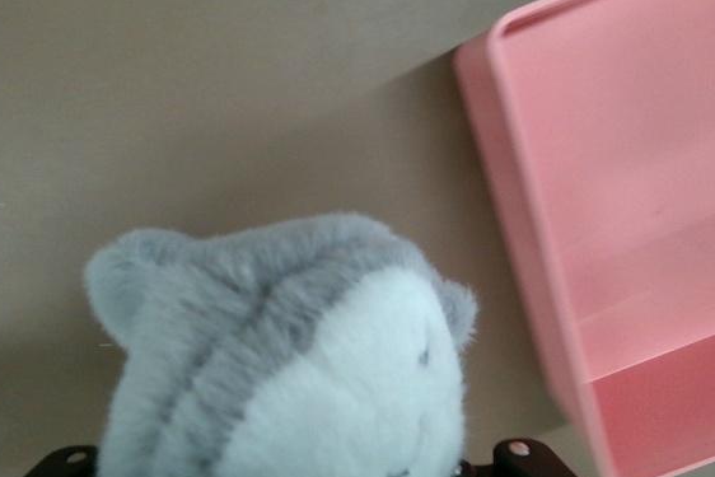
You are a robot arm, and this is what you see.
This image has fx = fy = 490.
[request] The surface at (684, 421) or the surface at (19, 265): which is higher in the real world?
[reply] the surface at (684, 421)
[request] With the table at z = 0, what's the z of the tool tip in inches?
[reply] approximately 8.3 in
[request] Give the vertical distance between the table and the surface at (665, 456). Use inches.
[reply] approximately 3.3 in
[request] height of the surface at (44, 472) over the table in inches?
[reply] approximately 10.6 in
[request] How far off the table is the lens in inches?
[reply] approximately 13.7 in
